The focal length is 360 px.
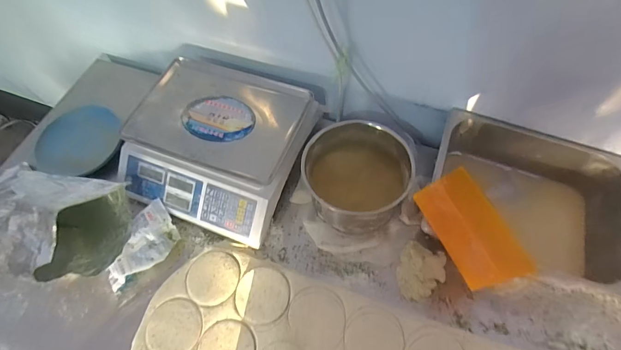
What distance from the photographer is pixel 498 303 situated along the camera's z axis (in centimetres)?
62.2

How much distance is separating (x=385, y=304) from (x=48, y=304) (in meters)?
0.596

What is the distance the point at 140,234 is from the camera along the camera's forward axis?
685 mm

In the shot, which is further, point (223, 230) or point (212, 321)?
point (223, 230)

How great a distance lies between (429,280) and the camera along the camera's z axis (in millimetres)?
648

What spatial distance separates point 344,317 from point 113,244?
450 millimetres

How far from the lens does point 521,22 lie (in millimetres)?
638

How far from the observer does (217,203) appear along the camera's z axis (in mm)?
697

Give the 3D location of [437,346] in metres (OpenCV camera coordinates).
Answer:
(0.213, 0.286, 0.597)

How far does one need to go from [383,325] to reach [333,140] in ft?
1.162

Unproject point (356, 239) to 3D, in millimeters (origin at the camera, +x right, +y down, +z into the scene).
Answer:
(88, 122, 678)

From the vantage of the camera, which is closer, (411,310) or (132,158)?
(411,310)

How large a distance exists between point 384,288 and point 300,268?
0.156 meters

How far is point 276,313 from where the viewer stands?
0.617 metres

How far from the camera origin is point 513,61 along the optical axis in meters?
0.671

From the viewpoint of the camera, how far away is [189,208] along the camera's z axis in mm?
701

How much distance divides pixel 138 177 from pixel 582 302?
0.842 metres

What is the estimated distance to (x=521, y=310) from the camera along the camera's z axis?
2.018 feet

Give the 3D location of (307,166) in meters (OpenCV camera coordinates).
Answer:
(-0.006, -0.016, 0.710)

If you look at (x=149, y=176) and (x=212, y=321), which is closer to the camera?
(x=212, y=321)

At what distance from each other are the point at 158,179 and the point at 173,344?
306mm
